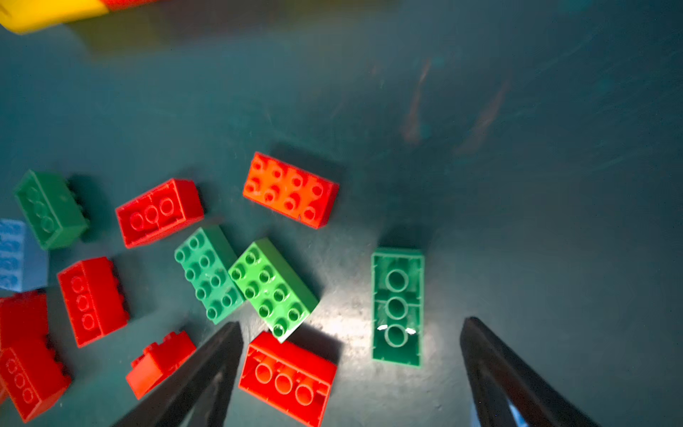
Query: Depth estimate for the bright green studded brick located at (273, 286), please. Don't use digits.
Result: Seventeen centimetres
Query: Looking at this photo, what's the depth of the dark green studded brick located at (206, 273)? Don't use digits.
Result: Eighteen centimetres
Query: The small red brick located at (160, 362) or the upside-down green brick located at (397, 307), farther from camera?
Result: The small red brick
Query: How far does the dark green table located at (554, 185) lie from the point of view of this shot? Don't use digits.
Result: Fifteen centimetres
